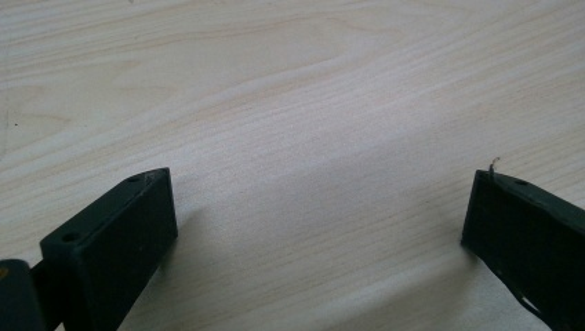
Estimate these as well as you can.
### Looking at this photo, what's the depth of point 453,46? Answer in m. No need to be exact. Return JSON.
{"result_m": 0.13}

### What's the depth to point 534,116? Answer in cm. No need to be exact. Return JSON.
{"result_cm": 12}

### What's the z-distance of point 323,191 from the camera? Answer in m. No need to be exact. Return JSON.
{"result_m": 0.10}

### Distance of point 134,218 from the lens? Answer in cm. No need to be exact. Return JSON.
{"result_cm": 7}

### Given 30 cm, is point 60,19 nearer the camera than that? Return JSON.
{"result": true}

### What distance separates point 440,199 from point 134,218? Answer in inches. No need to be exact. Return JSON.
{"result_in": 4}

